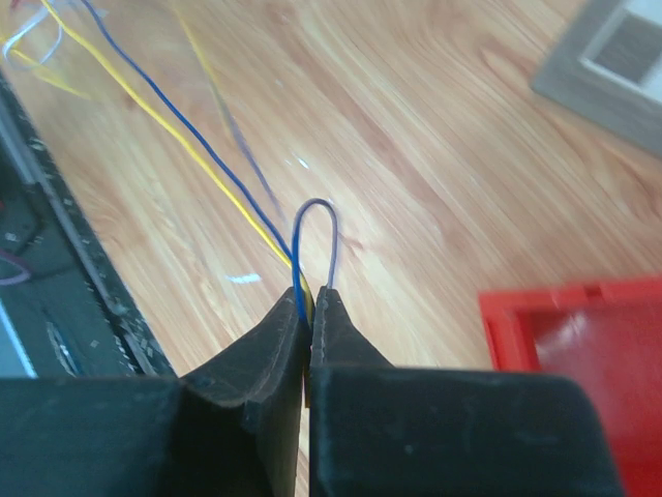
How much distance separates the camera from the point at (623,420) (cm)?
26.2
Need depth of the point at (273,217) from the camera. Use cm.
35.7
The point at (321,252) — depth (cm)?
34.1
The point at (593,158) vs the point at (299,170): is the first one farther from the camera? Yes or no?
No.
So how far away from us is the point at (521,47) in this picture (cm)?
28.6
